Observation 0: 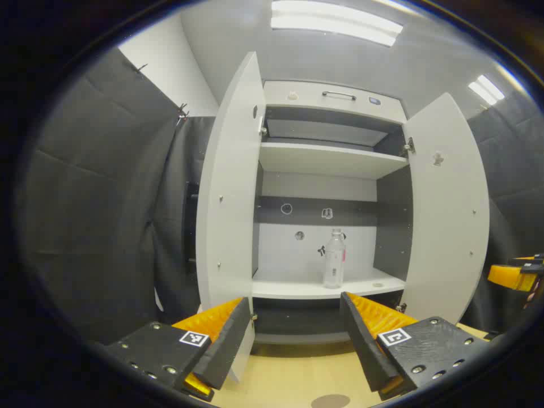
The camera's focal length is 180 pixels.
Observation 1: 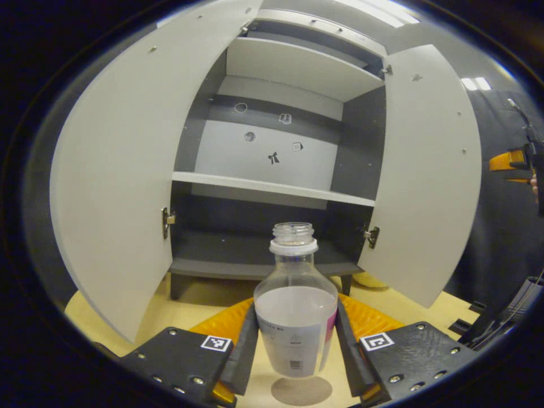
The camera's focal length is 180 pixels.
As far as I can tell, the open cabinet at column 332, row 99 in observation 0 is fifty-one centimetres from the camera.
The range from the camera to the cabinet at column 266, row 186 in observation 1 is thirty-four centimetres.
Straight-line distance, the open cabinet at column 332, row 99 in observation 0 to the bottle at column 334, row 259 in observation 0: sixty-one centimetres.
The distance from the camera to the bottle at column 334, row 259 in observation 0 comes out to forty-eight centimetres.
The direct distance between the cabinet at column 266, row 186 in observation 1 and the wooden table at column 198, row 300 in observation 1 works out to thirty-seven centimetres.
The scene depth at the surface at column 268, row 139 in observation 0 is seventy-seven centimetres.
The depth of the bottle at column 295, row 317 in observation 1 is nine centimetres.
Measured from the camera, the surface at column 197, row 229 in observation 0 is twenty-one centimetres away.
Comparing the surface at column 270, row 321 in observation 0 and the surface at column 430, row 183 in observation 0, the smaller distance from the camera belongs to the surface at column 430, row 183 in observation 0.
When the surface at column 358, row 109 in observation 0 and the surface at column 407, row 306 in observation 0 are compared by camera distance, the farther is the surface at column 358, row 109 in observation 0.
